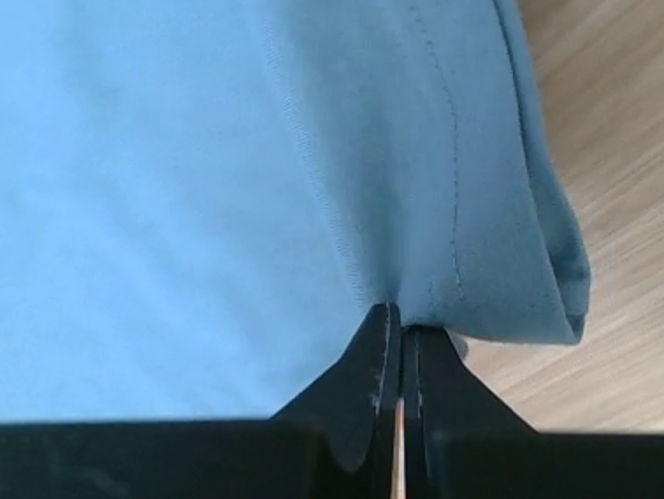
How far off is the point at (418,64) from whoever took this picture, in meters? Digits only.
0.169
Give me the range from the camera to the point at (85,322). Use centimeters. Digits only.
29.8
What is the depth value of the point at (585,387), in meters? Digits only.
0.188
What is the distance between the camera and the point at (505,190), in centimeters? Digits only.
16.3
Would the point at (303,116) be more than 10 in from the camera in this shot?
no
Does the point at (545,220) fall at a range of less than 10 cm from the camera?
no
